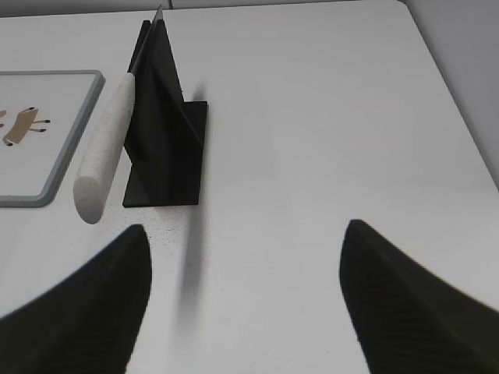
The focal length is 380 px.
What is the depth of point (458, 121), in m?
0.453
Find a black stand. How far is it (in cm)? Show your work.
Location: (165, 136)
Opposite edges: (160, 205), (171, 50)
Apparent size = √((171 - 160)² + (205 - 50)²) = 155 px
Real size ≈ 17.2 cm
Depth = focal length × real size / apparent size = 380 × 17.2 / 155 = 42.2 cm
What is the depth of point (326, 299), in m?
0.331
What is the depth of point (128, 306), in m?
0.100
